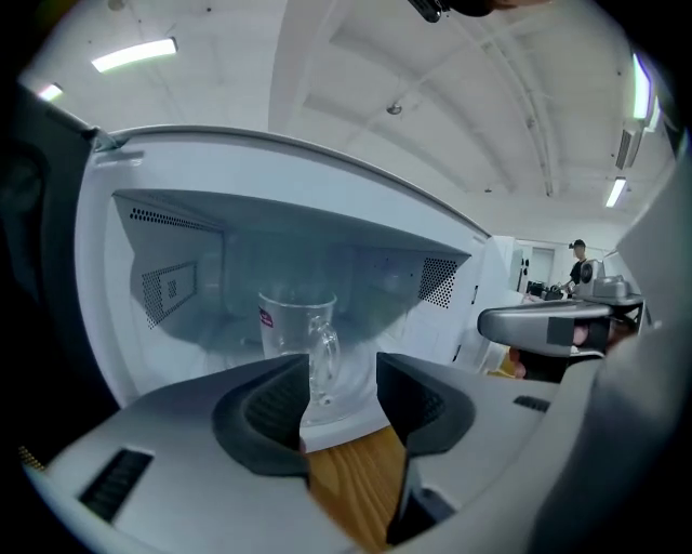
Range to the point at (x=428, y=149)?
The point at (x=428, y=149) sits about 3.51 meters away.
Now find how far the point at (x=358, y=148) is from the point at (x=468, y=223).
About 5.19 meters, straight-line.
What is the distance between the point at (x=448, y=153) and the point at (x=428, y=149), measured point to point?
roughly 0.56 meters
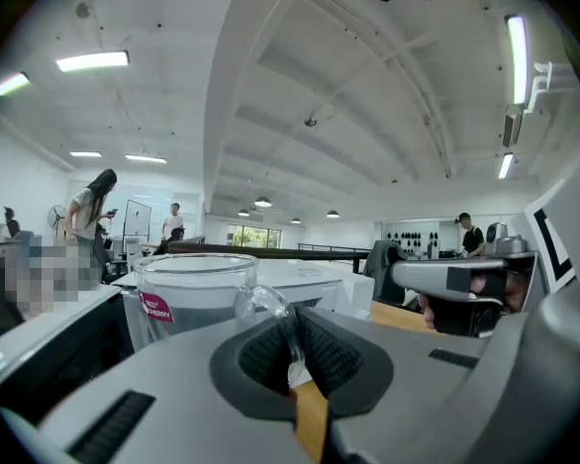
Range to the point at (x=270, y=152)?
The point at (x=270, y=152) sits about 4.76 meters away.
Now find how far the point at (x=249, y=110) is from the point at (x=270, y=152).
About 1.84 meters, straight-line.
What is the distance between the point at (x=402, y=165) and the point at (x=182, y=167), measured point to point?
roughly 8.23 meters
